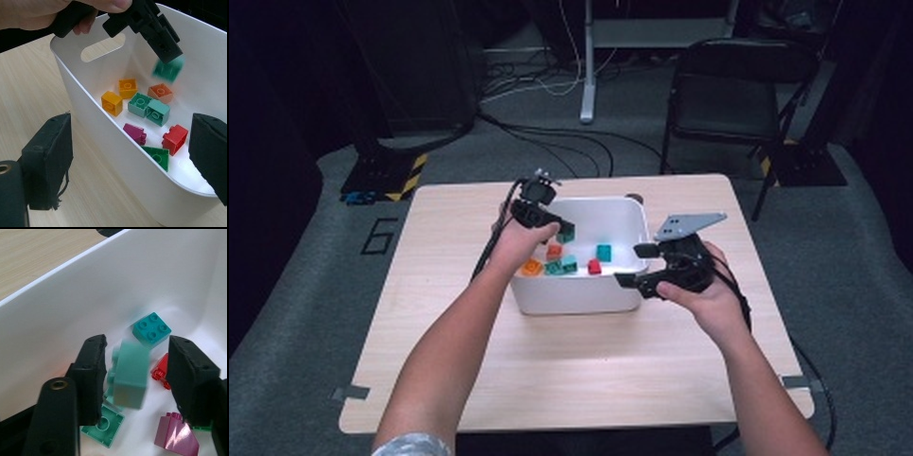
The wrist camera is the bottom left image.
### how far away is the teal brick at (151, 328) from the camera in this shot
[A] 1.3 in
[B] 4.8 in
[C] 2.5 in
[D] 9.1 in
D

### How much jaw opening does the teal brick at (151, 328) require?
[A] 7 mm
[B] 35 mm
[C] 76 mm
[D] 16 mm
B

